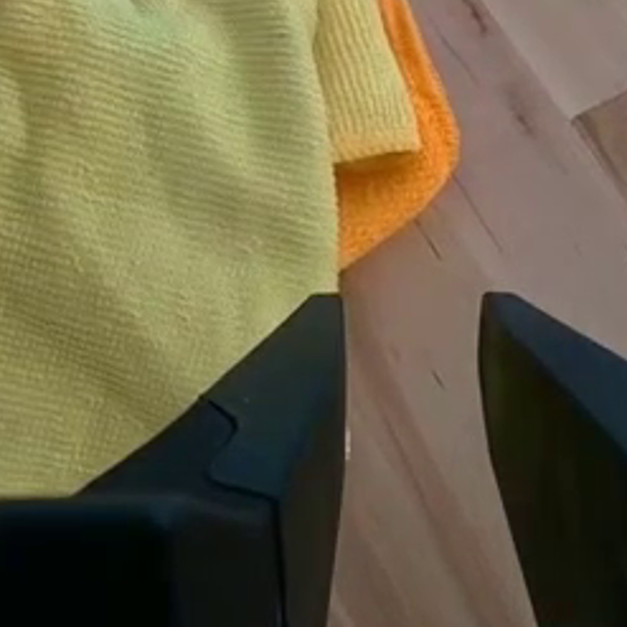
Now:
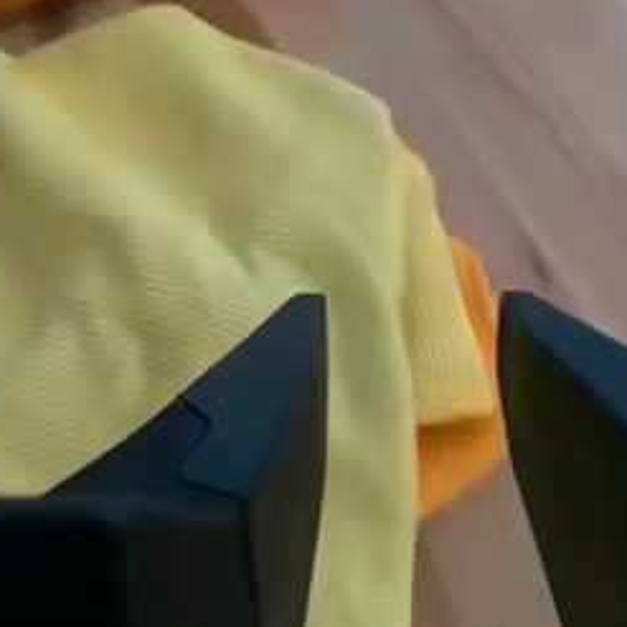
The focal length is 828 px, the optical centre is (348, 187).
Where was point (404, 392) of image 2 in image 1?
[319, 126]
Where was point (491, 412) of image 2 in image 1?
[418, 148]
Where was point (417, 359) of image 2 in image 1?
[333, 93]
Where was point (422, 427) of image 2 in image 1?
[341, 166]
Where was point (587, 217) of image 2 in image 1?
out of view
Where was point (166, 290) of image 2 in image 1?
[40, 24]
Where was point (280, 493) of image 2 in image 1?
on the gripper
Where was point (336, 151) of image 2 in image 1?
out of view
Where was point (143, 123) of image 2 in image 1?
out of view
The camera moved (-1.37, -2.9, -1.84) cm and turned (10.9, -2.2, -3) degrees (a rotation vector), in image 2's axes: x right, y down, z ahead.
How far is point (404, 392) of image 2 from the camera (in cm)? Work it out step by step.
In image 1: (319, 126)
Lens distortion: small
Corrected for the turn = (319, 126) rotated by (-10.9, 2.2, 3) degrees = (350, 283)
Shift in y = 283 - 392 = -109 px
Pixels from centre = 283 - 187 = 96 px
Depth = (focal length · move down - pixels from centre · move ahead) / shift = (828 · (-2.9) - 96 · (-1.84)) / (-109) = (-2401.2 - (-176.64)) / (-109) = -2224.56 / (-109) = 20.4 cm
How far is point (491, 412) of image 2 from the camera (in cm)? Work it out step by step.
In image 1: (418, 148)
Lens distortion: small
Corrected for the turn = (418, 148) rotated by (-10.9, 2.2, 3) degrees = (449, 311)
Shift in y = 311 - 412 = -101 px
Pixels from centre = 311 - 187 = 124 px
Depth = (focal length · move down - pixels from centre · move ahead) / shift = (828 · (-2.9) - 124 · (-1.84)) / (-101) = (-2401.2 - (-228.16)) / (-101) = -2173.04 / (-101) = 21.5 cm
